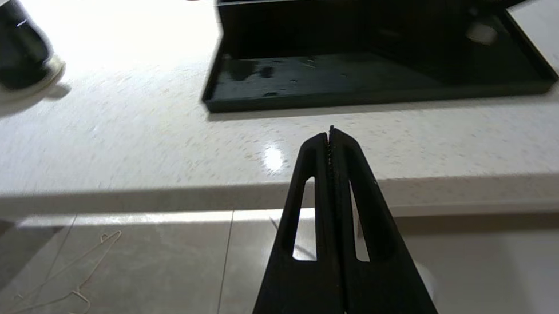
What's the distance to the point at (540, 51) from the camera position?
39.6 cm
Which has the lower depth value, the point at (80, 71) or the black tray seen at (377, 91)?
the black tray seen at (377, 91)
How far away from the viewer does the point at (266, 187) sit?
31.0 cm
